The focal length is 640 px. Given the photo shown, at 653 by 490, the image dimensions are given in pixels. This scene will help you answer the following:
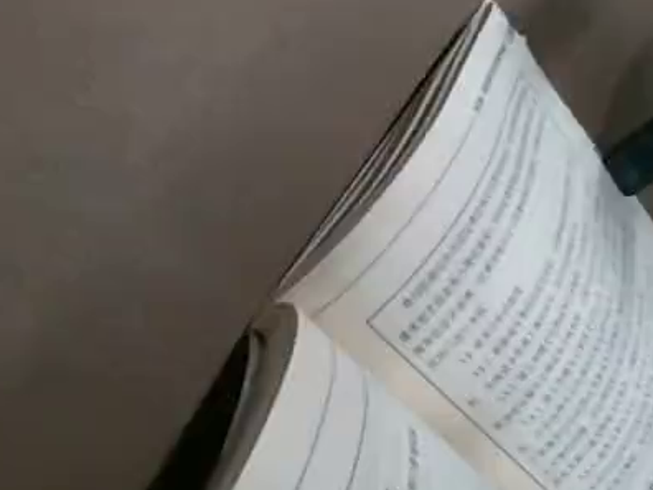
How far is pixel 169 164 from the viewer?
7.17 inches

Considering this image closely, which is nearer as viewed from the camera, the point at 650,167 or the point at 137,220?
the point at 137,220

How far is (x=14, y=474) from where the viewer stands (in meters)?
0.145

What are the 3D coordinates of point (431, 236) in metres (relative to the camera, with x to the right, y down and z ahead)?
(0.031, -0.002, 0.186)

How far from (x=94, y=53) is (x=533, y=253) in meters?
0.141

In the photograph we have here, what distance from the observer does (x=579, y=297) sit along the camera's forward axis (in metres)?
0.213

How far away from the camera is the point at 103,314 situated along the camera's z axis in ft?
0.536

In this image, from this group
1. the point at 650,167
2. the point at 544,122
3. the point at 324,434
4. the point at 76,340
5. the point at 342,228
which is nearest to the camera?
the point at 324,434

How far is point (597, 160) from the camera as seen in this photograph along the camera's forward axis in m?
0.264

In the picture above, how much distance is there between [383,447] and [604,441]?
0.112 meters

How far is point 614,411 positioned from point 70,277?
17.9cm

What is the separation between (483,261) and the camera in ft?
0.634

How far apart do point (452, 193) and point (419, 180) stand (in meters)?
0.012

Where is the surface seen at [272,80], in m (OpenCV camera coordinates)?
(-0.016, -0.051, 0.207)

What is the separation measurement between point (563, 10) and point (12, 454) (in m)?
0.283

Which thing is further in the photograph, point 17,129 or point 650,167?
point 650,167

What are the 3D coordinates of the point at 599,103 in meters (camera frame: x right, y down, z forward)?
(0.128, -0.066, 0.299)

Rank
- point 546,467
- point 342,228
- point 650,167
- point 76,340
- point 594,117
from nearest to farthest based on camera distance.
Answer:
point 76,340
point 342,228
point 546,467
point 650,167
point 594,117

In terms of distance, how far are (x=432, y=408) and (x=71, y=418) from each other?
0.324 feet

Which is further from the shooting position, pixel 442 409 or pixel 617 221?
pixel 617 221

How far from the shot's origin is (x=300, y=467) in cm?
12.3

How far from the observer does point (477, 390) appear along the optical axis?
0.625 ft

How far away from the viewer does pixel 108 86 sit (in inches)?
7.04
